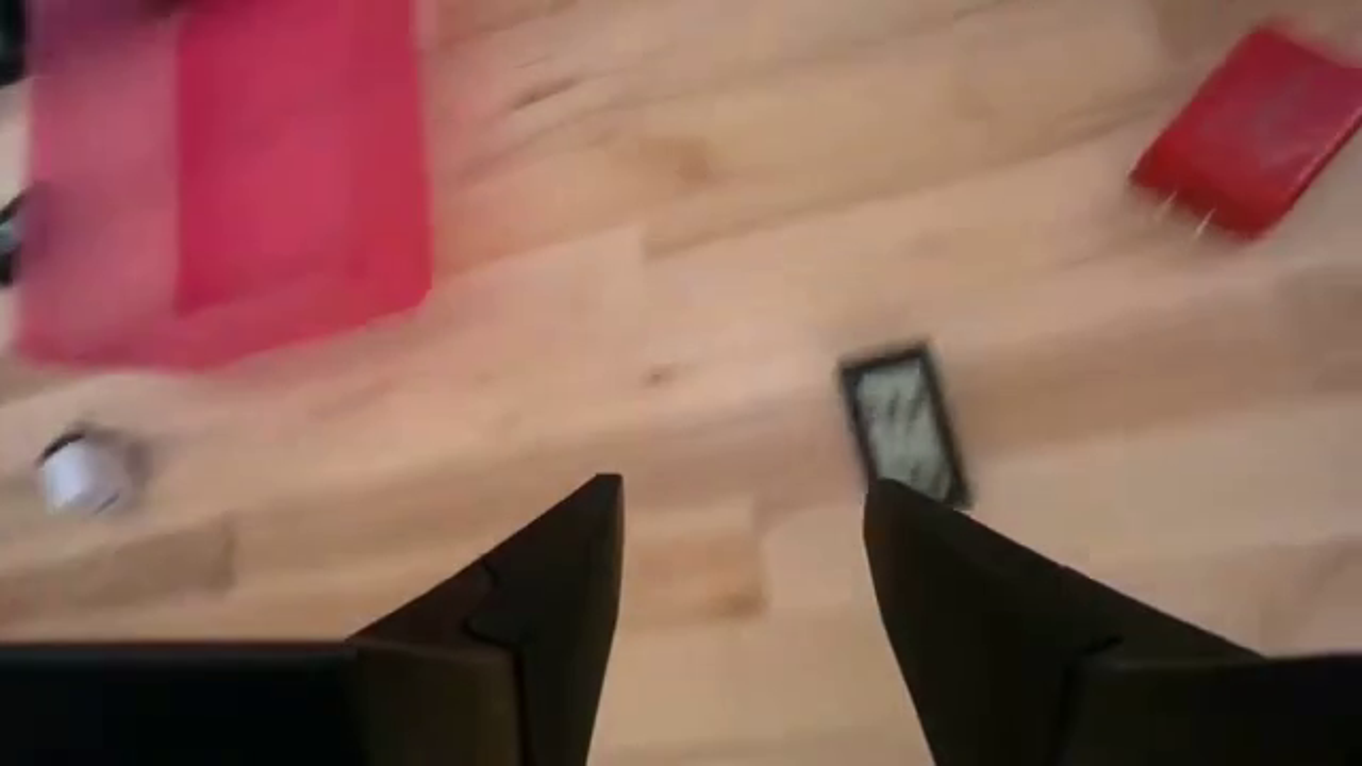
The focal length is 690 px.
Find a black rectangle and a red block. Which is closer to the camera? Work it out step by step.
Black rectangle: pixel (905, 422), depth ≈ 25.3 cm
Red block: pixel (1256, 156), depth ≈ 23.0 cm
Compare the depths: 23.0 < 25.3
Answer: red block
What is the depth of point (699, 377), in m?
0.29
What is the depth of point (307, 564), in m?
0.33
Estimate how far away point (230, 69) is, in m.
0.40
